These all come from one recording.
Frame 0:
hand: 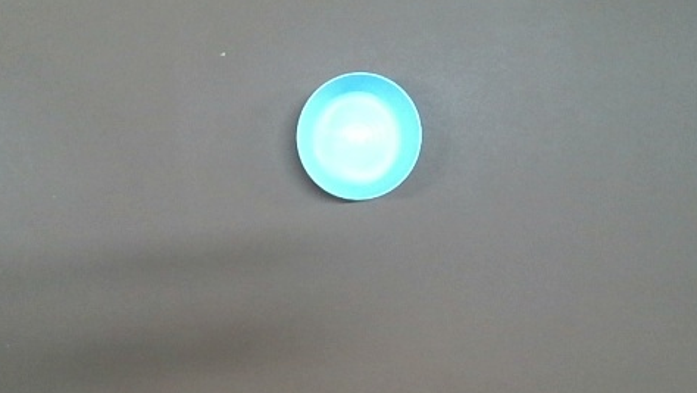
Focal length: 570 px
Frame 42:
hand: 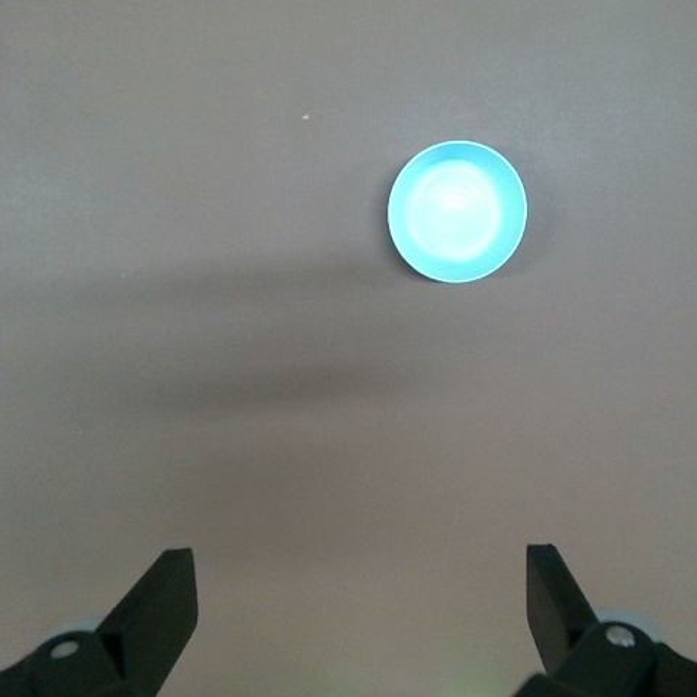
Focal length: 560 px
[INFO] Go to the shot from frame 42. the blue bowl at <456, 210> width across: 5.0 in
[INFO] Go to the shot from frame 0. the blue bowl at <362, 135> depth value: 23.0 in
